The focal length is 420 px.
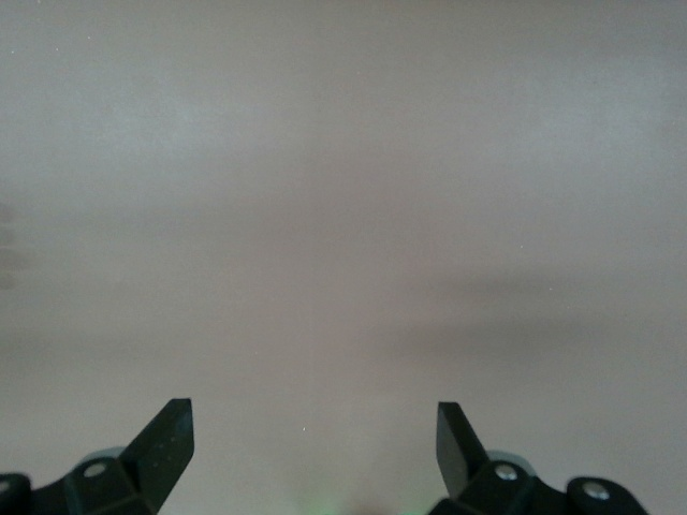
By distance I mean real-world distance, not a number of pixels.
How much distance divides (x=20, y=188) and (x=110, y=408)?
13.46 inches

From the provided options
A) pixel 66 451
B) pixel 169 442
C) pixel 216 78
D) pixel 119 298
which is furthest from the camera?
pixel 66 451

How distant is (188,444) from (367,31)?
535mm

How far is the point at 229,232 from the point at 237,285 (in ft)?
0.255

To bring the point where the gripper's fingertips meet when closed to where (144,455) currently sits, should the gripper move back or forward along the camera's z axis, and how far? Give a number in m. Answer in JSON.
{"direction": "back", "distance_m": 0.050}

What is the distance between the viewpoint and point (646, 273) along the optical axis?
604mm

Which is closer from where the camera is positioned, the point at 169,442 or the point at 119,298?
the point at 169,442

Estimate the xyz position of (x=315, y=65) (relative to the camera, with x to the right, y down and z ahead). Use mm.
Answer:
(-41, -253, 541)

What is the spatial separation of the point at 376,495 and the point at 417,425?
5.50 inches

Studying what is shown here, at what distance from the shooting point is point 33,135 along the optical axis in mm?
550

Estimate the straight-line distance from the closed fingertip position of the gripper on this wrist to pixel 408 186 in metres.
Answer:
0.450

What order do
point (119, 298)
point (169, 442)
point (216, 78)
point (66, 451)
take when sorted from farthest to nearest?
point (66, 451) > point (119, 298) > point (216, 78) > point (169, 442)

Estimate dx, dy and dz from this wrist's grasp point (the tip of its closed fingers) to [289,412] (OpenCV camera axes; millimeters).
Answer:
(-77, 176, 472)

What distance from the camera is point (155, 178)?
1.851 feet

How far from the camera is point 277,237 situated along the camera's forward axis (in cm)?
58.2

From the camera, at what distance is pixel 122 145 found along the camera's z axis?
0.555 meters

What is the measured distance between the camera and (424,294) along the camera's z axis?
60.3cm

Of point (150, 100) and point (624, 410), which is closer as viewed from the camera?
point (150, 100)

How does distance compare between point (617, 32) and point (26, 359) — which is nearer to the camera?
point (617, 32)

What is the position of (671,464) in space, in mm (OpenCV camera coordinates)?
(524, 330, 664)

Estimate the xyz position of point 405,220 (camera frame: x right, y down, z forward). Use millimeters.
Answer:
(82, -54, 582)

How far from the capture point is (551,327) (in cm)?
61.7

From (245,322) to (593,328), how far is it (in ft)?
1.699

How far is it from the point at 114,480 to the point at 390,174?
51.1 centimetres

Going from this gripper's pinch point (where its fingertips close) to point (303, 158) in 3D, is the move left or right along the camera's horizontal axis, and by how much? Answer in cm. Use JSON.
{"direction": "left", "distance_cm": 4.7}

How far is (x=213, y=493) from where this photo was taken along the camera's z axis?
26.00 inches

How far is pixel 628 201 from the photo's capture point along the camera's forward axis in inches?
22.96
